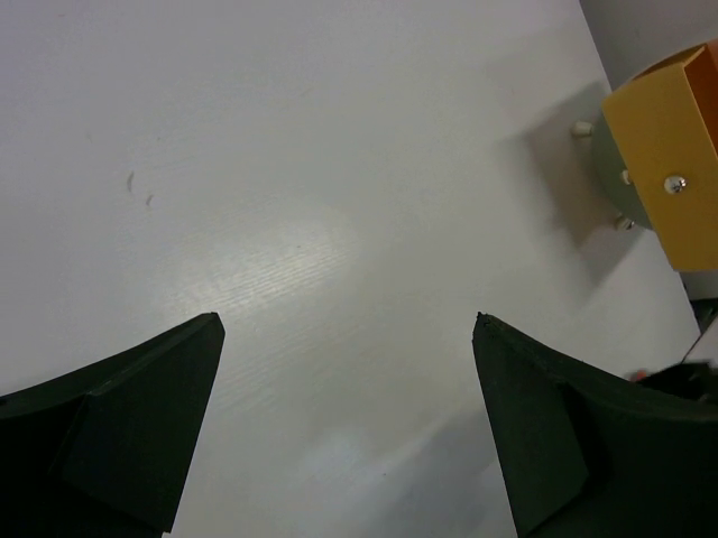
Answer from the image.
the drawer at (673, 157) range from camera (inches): 18.0
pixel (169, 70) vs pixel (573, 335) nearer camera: pixel (169, 70)
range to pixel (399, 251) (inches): 16.4
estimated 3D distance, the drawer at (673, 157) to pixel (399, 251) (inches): 12.2
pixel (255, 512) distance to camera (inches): 12.1
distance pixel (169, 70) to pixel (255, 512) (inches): 13.0
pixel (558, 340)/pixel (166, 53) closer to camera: pixel (166, 53)
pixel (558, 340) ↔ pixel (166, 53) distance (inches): 19.6
